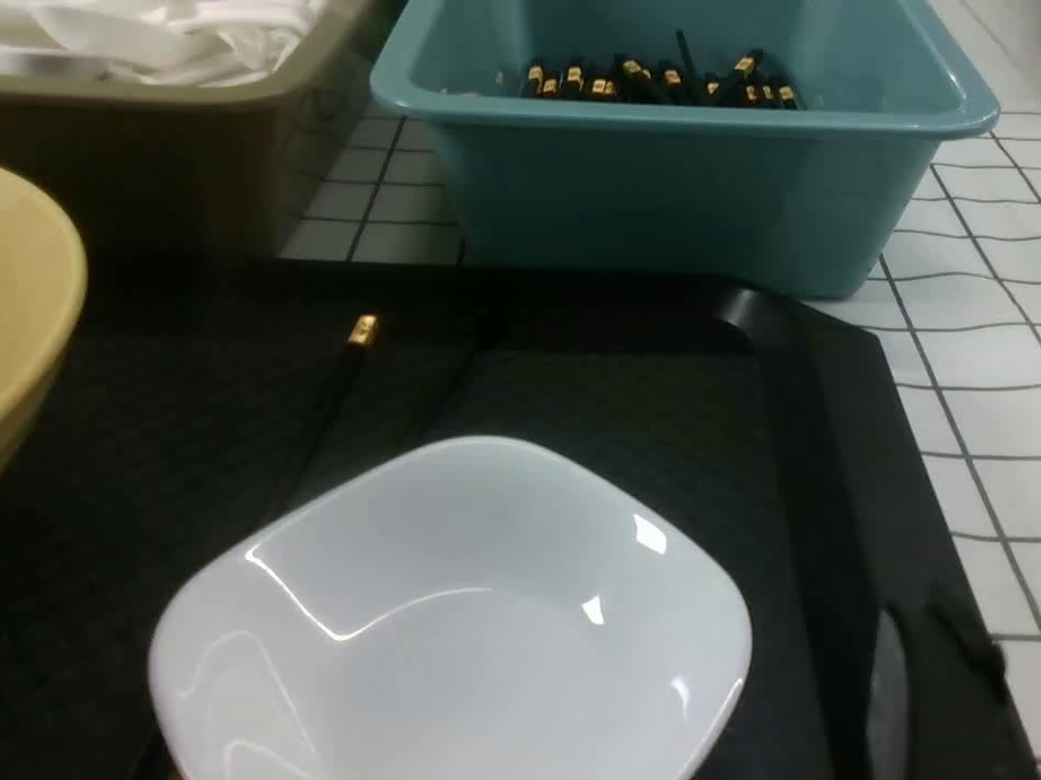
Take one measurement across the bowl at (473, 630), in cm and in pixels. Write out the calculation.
Real size ≈ 14.6 cm
Edge pixels: (164, 612), (747, 612)
Size in pixels = 747 - 164 = 583 px
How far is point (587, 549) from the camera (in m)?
0.287
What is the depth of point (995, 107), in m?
0.392
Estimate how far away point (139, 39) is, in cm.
43.6
